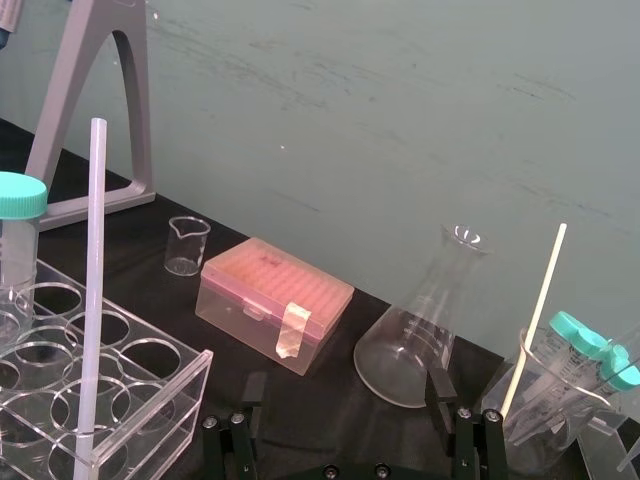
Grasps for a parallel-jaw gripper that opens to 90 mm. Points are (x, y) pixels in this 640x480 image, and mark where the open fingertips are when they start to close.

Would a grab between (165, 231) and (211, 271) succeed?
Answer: Yes

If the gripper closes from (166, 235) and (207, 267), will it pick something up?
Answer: Yes

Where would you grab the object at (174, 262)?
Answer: [[153, 245], [214, 256]]

